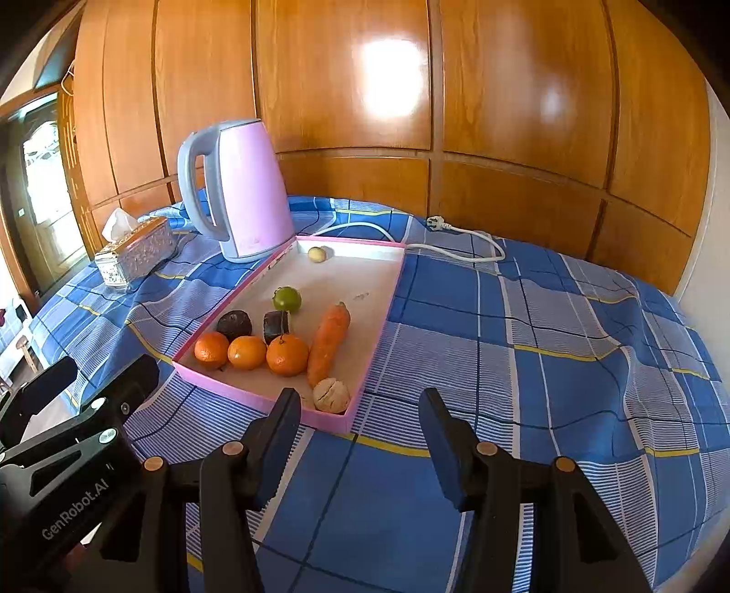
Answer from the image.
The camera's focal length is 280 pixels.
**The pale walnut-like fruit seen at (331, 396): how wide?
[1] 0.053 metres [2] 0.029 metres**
[2] 0.029 metres

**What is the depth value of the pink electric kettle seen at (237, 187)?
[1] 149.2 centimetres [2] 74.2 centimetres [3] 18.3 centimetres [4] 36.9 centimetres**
[4] 36.9 centimetres

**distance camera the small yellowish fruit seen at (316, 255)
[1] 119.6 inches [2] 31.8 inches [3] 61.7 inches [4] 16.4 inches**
[4] 16.4 inches

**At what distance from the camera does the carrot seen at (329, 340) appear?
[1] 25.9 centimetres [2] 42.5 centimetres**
[1] 25.9 centimetres

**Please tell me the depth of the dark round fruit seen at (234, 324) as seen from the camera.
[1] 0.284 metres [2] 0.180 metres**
[1] 0.284 metres

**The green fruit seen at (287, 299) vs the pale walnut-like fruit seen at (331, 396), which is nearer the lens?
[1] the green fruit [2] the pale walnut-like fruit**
[2] the pale walnut-like fruit

